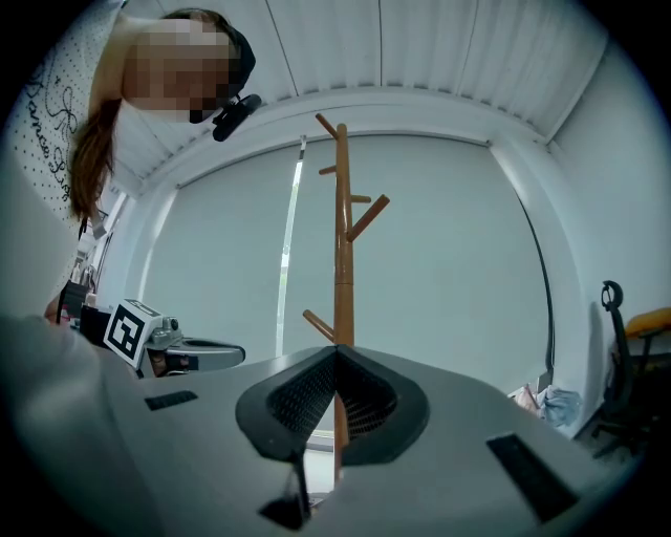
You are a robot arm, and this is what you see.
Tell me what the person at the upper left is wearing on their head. a dark cap
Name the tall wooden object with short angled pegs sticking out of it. a coat rack
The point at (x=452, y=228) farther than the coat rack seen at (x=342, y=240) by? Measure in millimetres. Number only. 488
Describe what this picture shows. A fisheye view from a gripper shows a wooden coat stand in front of large pale window blinds, with a person in a cap at the upper left and an office chair at the right.
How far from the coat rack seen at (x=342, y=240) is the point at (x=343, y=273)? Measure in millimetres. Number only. 58
